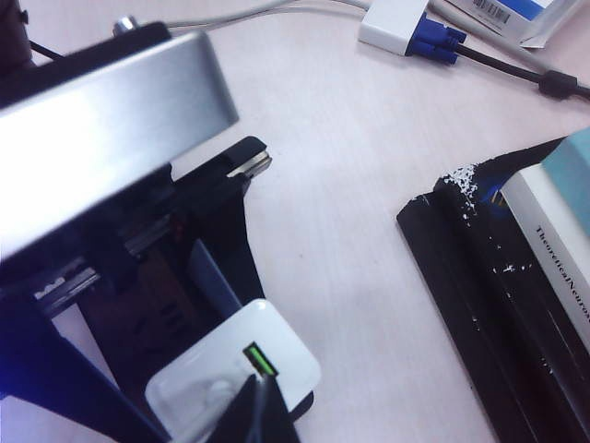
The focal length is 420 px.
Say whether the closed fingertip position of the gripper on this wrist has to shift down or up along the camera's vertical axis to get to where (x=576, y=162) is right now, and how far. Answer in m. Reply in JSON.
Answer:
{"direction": "up", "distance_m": 0.062}

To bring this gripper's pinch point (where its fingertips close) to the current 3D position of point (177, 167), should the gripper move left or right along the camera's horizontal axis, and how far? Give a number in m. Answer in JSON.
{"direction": "left", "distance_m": 0.071}

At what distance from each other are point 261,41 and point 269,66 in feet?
0.086

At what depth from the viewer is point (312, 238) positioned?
257 mm

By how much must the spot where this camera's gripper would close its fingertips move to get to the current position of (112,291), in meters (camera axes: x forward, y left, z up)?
(0.110, 0.083, 0.003)

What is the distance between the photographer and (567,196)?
0.617 ft

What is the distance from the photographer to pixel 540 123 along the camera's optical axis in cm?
29.8

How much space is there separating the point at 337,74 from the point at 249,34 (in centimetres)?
7.7

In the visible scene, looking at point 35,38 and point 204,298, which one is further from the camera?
point 35,38

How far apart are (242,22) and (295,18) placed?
0.136 ft

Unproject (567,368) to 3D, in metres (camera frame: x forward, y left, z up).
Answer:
(0.183, -0.117, -0.065)

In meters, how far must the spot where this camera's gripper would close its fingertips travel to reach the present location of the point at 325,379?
0.138

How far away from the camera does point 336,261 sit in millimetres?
251

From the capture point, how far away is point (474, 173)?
0.222m

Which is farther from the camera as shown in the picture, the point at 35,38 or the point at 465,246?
the point at 35,38

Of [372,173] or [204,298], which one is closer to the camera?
[204,298]

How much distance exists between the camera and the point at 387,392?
0.729 ft

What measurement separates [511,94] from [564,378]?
208 mm

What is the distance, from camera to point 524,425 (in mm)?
197

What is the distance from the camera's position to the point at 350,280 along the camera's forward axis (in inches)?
9.71

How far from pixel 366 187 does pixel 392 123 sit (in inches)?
2.21

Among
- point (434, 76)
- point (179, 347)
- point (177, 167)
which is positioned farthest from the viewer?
point (434, 76)

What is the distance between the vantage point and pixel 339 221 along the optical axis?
10.32 inches

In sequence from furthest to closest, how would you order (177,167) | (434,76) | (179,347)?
(434,76)
(177,167)
(179,347)

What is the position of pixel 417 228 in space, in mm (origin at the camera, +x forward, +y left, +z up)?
(242, -67, -5)

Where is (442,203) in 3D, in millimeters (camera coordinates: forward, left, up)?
(227, -77, 9)
